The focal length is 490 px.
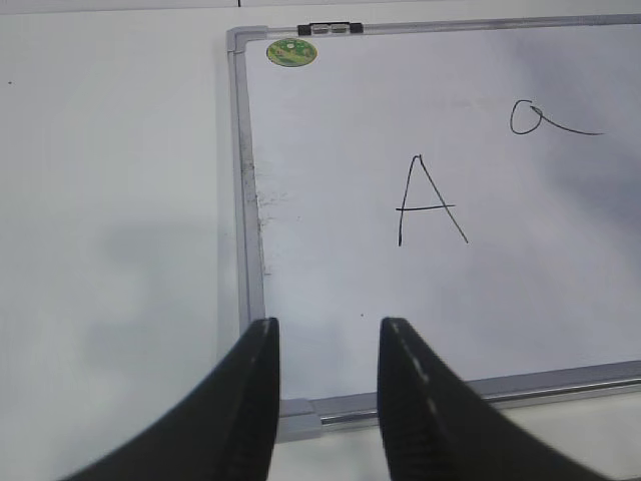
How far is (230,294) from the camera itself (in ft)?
1.184

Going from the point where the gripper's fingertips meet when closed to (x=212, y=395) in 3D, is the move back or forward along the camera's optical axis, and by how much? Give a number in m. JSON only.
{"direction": "back", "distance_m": 0.038}

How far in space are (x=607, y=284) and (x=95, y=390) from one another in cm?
36.6

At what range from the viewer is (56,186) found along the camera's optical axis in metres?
0.421

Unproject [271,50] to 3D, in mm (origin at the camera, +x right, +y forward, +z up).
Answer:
(-54, 549, 193)

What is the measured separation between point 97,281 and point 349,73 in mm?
325

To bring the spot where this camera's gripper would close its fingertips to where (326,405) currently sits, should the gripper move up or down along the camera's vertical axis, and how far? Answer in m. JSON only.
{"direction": "down", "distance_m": 0.080}

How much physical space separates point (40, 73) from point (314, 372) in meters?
0.431

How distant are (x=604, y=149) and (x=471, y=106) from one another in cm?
12.9

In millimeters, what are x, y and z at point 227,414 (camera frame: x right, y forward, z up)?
(-14, 77, -29)

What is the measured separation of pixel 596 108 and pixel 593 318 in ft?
0.832

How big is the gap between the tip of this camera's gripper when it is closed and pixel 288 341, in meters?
0.219

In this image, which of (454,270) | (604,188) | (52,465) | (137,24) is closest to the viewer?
(52,465)

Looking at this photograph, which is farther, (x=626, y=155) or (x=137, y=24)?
(x=137, y=24)

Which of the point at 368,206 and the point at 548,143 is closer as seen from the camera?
the point at 368,206

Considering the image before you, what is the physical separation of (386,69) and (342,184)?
180 millimetres

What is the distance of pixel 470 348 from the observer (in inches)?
13.16

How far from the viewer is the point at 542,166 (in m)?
0.449

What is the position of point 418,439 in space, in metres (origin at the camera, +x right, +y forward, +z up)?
(0.016, 0.080, -0.035)

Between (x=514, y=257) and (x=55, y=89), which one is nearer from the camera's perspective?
(x=514, y=257)

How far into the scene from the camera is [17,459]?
287mm

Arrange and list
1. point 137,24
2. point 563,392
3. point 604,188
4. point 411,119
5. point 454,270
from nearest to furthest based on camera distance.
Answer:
point 563,392, point 454,270, point 604,188, point 411,119, point 137,24

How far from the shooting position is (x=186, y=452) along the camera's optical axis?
67 millimetres

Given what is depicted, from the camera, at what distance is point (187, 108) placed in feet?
1.613

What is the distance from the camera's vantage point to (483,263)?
379mm

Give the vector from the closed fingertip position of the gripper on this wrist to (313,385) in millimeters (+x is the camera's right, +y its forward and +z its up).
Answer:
(-6, 194, -71)

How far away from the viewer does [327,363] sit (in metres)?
0.324
